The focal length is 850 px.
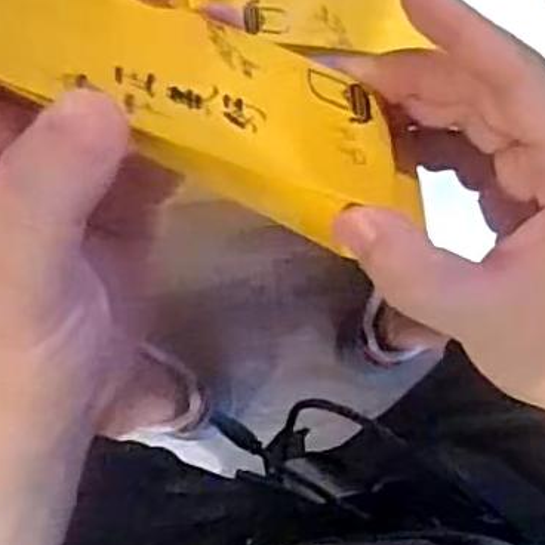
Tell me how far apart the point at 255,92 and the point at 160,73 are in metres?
0.03

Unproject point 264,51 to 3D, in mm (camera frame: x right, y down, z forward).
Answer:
(-1, -66, 262)

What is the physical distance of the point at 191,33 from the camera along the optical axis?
25.4 cm

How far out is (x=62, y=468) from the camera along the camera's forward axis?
0.29 m

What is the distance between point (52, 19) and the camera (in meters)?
0.23

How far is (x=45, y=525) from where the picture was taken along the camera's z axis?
0.991 ft

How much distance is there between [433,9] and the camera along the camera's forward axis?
254 millimetres

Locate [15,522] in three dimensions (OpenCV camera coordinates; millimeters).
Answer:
(-81, 81, 293)

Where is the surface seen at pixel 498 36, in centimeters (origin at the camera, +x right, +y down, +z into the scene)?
(6.7, -7.0, 24.8)

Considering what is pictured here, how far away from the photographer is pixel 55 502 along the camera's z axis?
304 mm

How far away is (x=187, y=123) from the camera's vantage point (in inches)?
9.22

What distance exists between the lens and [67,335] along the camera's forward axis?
0.802 ft

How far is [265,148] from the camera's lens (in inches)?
9.58

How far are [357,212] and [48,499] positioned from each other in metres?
0.14

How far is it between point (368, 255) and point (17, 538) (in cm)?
15.2
